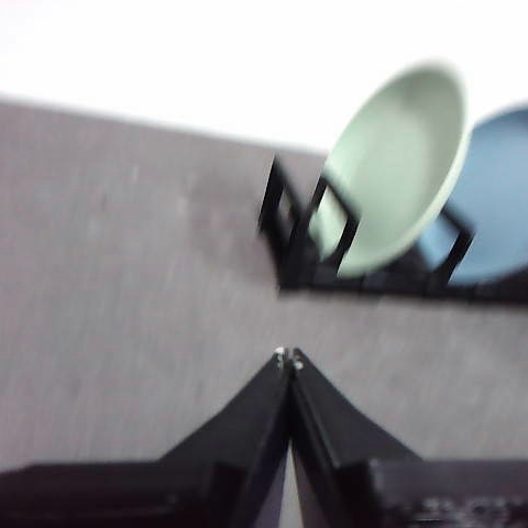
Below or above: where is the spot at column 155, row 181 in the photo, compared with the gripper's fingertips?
above
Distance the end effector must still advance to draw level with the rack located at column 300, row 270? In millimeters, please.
294mm
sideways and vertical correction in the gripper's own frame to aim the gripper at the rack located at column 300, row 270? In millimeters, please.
9mm to the right, 83mm down
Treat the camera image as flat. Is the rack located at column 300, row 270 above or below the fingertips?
above
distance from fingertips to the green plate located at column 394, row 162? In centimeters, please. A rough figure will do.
39cm
